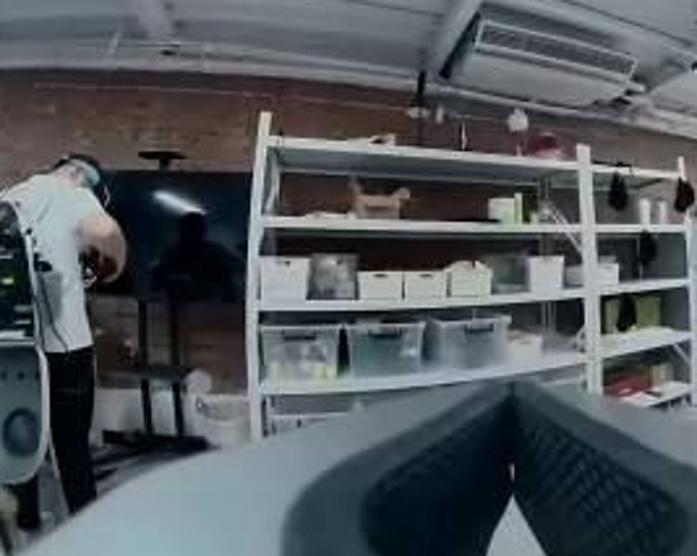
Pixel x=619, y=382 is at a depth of 231.4 cm.
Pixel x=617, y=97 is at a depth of 245.6 cm.
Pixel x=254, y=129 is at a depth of 267.5 cm.
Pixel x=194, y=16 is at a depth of 250.3 cm.
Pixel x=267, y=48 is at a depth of 287.2 cm.
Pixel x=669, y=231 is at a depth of 214.0 cm.
